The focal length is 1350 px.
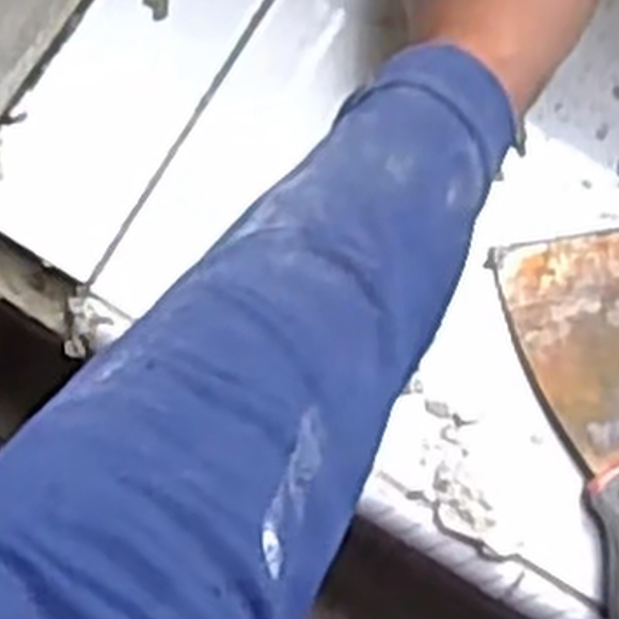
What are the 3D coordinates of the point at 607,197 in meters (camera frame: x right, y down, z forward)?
(0.118, -0.044, 0.546)

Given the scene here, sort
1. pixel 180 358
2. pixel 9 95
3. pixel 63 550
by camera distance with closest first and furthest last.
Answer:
pixel 63 550, pixel 180 358, pixel 9 95

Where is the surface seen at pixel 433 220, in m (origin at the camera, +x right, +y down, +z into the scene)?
(0.037, -0.026, 0.413)

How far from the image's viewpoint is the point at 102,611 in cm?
31.7

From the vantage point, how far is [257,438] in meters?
0.355

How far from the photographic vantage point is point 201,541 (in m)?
0.339

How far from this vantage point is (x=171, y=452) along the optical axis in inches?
13.43

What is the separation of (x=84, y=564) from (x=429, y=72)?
191mm

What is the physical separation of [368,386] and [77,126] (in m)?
0.203

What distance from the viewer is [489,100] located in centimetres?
42.8

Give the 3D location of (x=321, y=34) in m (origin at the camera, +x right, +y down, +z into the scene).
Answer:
(0.005, -0.108, 0.542)

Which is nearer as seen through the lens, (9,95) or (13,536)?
(13,536)

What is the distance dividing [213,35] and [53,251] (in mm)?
106

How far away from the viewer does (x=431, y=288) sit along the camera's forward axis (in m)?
0.416

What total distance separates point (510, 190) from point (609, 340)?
7.1 centimetres

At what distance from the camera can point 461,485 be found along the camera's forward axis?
51.7 cm

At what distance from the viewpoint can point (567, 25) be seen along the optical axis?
454 mm

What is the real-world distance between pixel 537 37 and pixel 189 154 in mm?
149

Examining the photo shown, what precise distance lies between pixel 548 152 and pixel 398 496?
0.148m

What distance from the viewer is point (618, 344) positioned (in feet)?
1.733

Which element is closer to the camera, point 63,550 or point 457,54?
point 63,550

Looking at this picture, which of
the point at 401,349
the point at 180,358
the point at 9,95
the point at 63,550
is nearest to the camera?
the point at 63,550

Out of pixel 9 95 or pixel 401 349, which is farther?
pixel 9 95
